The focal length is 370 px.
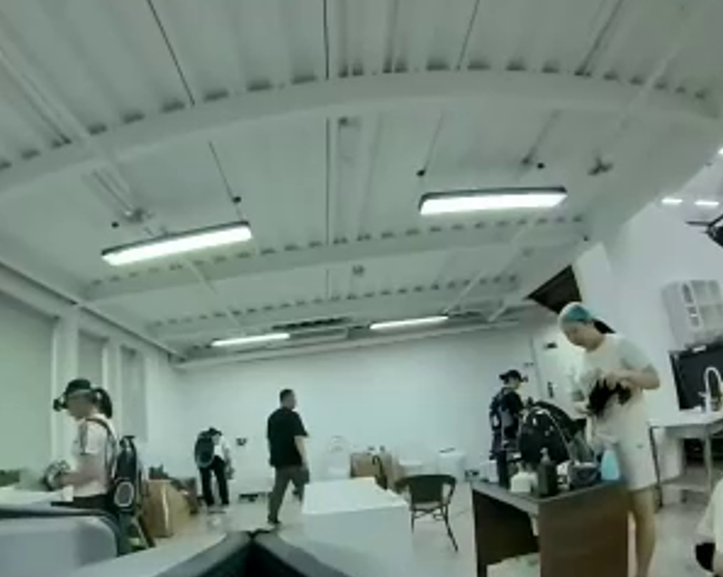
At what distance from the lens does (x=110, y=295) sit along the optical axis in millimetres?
3176

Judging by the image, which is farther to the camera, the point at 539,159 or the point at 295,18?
the point at 539,159

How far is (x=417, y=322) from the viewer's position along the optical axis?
5045 millimetres

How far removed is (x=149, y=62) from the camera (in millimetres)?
1458

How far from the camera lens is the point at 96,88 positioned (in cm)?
145.2

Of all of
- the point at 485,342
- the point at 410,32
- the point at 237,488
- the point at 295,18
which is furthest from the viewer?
the point at 485,342

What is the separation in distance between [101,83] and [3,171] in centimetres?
92.2

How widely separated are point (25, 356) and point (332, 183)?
3.140 meters

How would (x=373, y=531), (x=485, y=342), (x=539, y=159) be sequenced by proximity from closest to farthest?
(x=373, y=531)
(x=539, y=159)
(x=485, y=342)

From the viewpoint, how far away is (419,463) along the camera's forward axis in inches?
188.66

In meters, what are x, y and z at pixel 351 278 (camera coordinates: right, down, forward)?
(-0.111, -0.118, 4.465)

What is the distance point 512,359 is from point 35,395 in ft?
20.133

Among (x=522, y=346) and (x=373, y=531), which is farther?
(x=522, y=346)

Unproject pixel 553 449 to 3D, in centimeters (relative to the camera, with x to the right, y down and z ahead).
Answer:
(94.7, 71.6, 163.2)

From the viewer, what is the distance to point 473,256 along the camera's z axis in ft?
14.794

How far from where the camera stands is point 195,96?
1.737 m

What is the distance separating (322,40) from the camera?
1671 millimetres

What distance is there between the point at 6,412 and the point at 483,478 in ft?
11.914

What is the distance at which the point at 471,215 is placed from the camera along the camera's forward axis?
3.653 meters

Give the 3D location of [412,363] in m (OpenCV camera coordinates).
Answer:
(0.741, 1.045, 5.213)

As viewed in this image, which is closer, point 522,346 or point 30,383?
point 30,383

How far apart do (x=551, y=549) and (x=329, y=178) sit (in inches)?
100.08

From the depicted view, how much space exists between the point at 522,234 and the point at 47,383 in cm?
508.5
